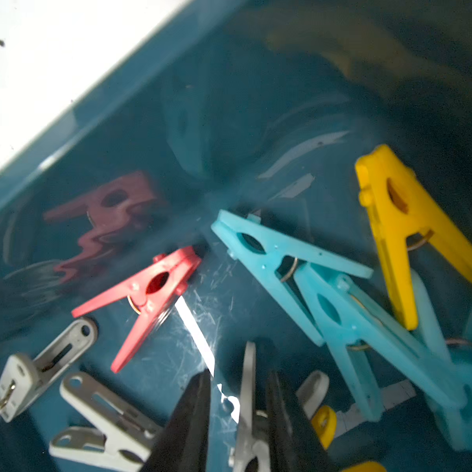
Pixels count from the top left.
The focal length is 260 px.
How far away from the fingertips is the red clothespin at (150, 297)?
=> 4.6 cm
